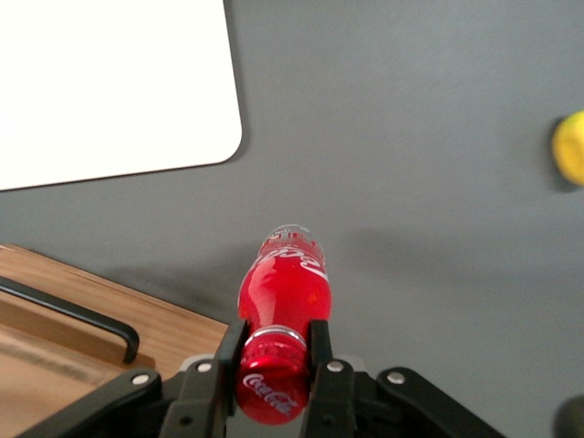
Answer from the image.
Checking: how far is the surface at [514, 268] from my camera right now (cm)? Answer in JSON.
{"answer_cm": 44.8}
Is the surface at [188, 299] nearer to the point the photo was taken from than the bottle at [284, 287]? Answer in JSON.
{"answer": false}
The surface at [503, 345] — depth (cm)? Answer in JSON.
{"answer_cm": 46.9}
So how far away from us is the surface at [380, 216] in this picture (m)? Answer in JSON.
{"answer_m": 0.438}
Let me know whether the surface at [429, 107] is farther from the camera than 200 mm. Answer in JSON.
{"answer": true}
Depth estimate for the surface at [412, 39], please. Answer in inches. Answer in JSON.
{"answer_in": 15.7}
